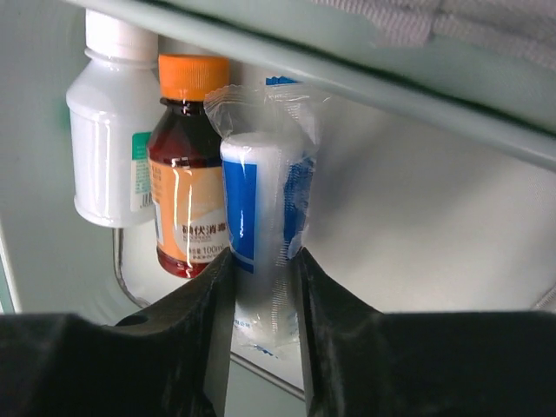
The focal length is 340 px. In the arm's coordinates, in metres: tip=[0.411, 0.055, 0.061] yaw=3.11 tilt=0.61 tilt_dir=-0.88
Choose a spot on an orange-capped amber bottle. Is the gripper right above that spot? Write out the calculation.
Orange-capped amber bottle: at (182, 182)
Going straight down, the gripper lands at: (266, 255)
Error right in the image ~ -0.035 m
Error up in the image ~ 0.031 m
Image right, in the arm's axes = (cos(yaw), sin(yaw)) = (cos(3.11), sin(3.11)) = (-1.000, 0.032)
Image up, in the arm's axes = (-sin(yaw), cos(yaw)) = (-0.032, -1.000)
Move = error right * image right + error up * image up = -0.035 * (-1.000, 0.032) + 0.031 * (-0.032, -1.000) = (0.034, -0.032) m
Goal = tip + move = (0.411, 0.055) + (0.034, -0.032) = (0.445, 0.023) m
Distance to move = sqrt(0.034**2 + (-0.032)**2) = 0.047 m
Lined up (within 0.02 m)? 0.047 >= 0.02, so no
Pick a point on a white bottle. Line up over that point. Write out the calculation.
White bottle: at (109, 148)
Going straight down, the gripper lands at: (266, 255)
Error right in the image ~ -0.077 m
Error up in the image ~ 0.042 m
Image right, in the arm's axes = (cos(yaw), sin(yaw)) = (cos(3.11), sin(3.11)) = (-1.000, 0.032)
Image up, in the arm's axes = (-sin(yaw), cos(yaw)) = (-0.032, -1.000)
Move = error right * image right + error up * image up = -0.077 * (-1.000, 0.032) + 0.042 * (-0.032, -1.000) = (0.076, -0.044) m
Goal = tip + move = (0.411, 0.055) + (0.076, -0.044) = (0.487, 0.011) m
Distance to move = sqrt(0.076**2 + (-0.044)**2) = 0.088 m
Already lined up (within 0.02 m)? 0.088 >= 0.02, so no
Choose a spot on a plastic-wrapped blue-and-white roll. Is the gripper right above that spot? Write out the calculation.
Plastic-wrapped blue-and-white roll: at (261, 200)
Going straight down, the gripper lands at: (266, 255)
Error right in the image ~ 0.008 m
Error up in the image ~ 0.033 m
Image right, in the arm's axes = (cos(yaw), sin(yaw)) = (cos(3.11), sin(3.11)) = (-1.000, 0.032)
Image up, in the arm's axes = (-sin(yaw), cos(yaw)) = (-0.032, -1.000)
Move = error right * image right + error up * image up = 0.008 * (-1.000, 0.032) + 0.033 * (-0.032, -1.000) = (-0.009, -0.033) m
Goal = tip + move = (0.411, 0.055) + (-0.009, -0.033) = (0.402, 0.022) m
Distance to move = sqrt((-0.009)**2 + (-0.033)**2) = 0.034 m
Lined up (within 0.02 m)? 0.034 >= 0.02, so no
